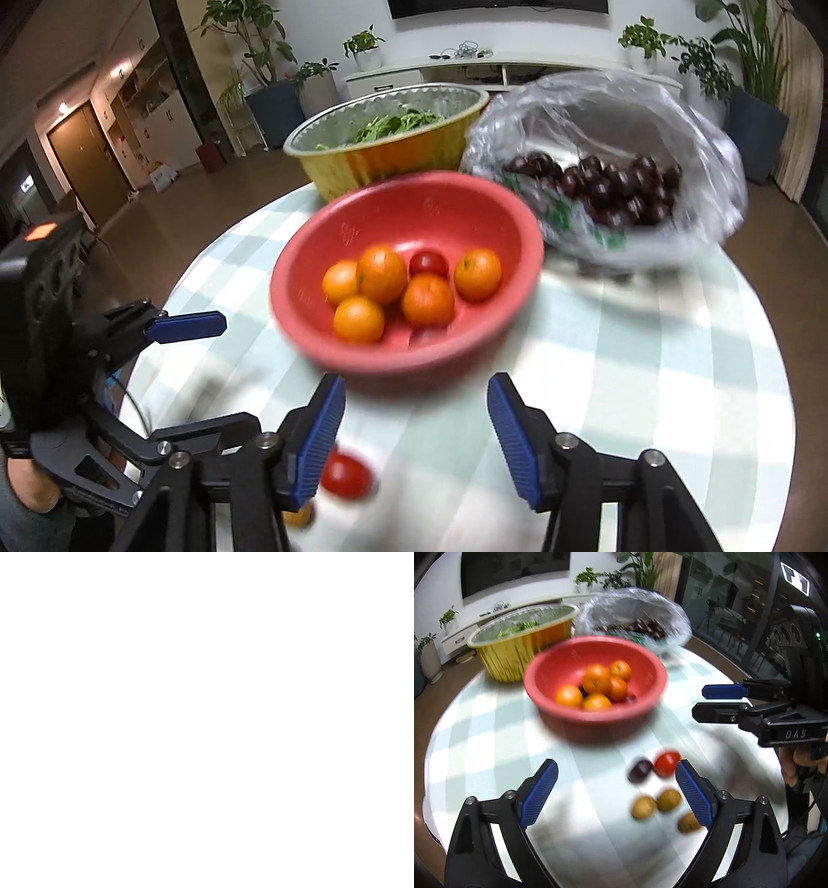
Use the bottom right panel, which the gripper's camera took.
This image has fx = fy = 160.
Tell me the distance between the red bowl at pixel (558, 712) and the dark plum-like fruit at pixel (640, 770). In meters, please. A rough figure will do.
approximately 0.10 meters
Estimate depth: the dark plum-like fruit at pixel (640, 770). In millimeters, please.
approximately 154 millimeters
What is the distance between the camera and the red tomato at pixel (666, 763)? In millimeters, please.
approximately 158 millimeters
